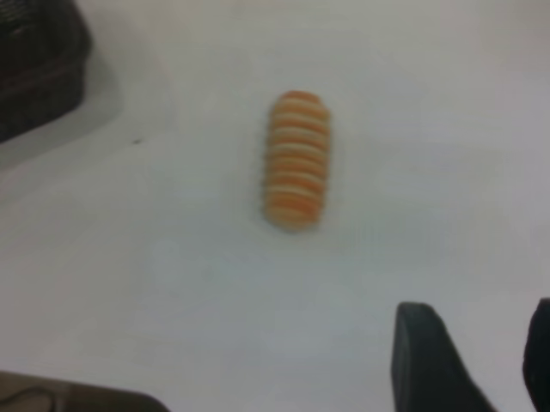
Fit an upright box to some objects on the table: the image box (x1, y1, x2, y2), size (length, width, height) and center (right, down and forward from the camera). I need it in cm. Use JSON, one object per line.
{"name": "orange striped bread roll", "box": [265, 91, 330, 231], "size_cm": [14.2, 5.8, 4.3], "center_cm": [2.2, -4.2, 50.2]}

